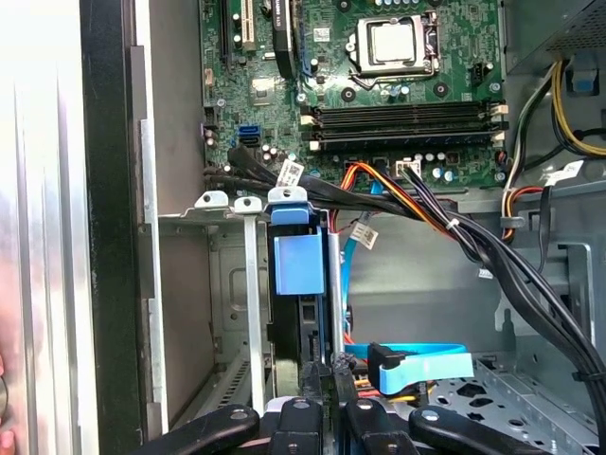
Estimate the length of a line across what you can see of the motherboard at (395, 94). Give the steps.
Physical size ≈ 24.4 cm
Opposite edges: (203, 94), (502, 94)
Size in pixels = 502 - 203 = 299 px
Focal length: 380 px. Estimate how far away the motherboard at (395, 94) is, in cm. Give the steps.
Distance = focal length · physical size / size in pixels = 380 · 24.4 / 299 = 31.0 cm
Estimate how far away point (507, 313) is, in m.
0.259
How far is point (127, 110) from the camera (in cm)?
15.3
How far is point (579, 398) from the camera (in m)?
0.230
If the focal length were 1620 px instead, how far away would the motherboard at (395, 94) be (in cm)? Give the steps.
Distance = focal length · physical size / size in pixels = 1620 · 24.4 / 299 = 132.2 cm
